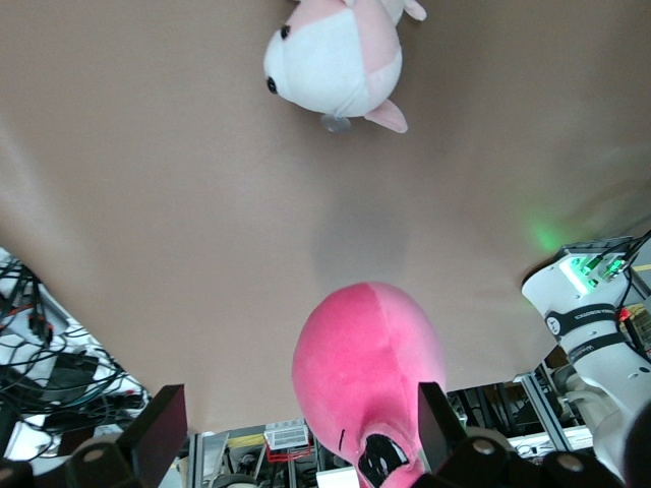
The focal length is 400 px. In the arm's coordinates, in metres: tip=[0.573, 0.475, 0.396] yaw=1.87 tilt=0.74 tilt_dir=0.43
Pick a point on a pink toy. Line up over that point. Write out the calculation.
Pink toy: at (333, 61)
Going straight down, the gripper lands at: (274, 91)
Gap right in the picture ≈ 0.048 m
Gap up in the picture ≈ 0.029 m
Picture right, in the arm's axes = (cos(yaw), sin(yaw)) = (cos(1.87), sin(1.87)) = (-0.295, 0.956)
Picture up, in the arm's axes = (-sin(yaw), cos(yaw)) = (-0.956, -0.295)
Move = gap right × picture right + gap up × picture up = 0.048 × (-0.295, 0.956) + 0.029 × (-0.956, -0.295) = (-0.042, 0.037) m
Target = tip + move = (0.573, 0.475) + (-0.042, 0.037) = (0.531, 0.512) m
Distance to move = √((-0.042)² + 0.037²) = 0.056 m
Lined up before the move (within 0.02 m)? 0.056 ≥ 0.02, so no
